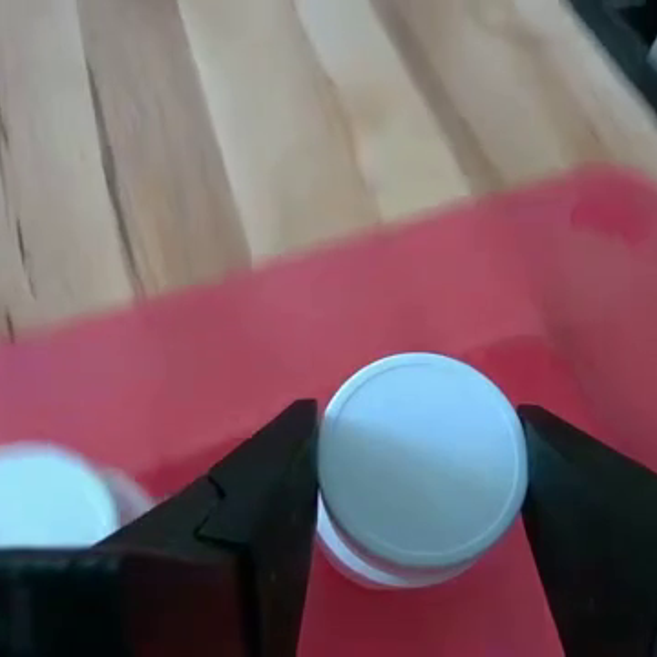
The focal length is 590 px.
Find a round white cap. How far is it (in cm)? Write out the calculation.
Location: (424, 448)
Endpoints: (422, 354), (422, 566)
Apparent size = 566 - 354 = 212 px
Actual size ≈ 3.4 cm
Depth = focal length * actual size / apparent size = 590 * 3.4 / 212 = 9.5 cm
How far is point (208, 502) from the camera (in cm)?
6.7
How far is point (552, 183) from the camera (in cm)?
14.5
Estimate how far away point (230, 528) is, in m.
0.062
